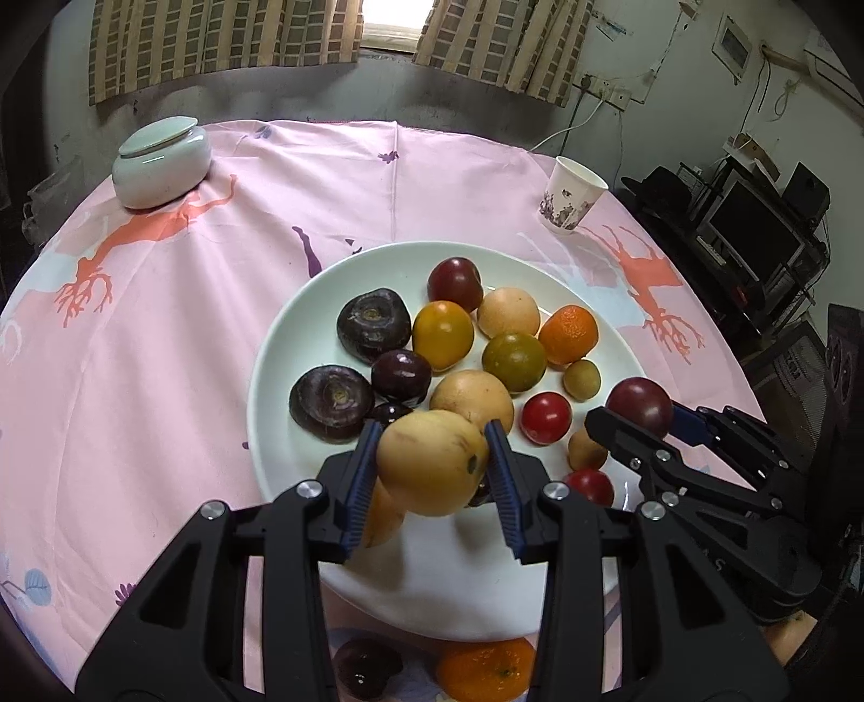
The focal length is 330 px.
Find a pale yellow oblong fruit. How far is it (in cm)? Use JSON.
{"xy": [432, 459], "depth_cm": 9.0}
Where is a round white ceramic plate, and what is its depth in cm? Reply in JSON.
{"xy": [281, 345], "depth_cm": 16.7}
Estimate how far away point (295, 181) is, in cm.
32.5
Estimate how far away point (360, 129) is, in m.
0.440
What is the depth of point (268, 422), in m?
0.142
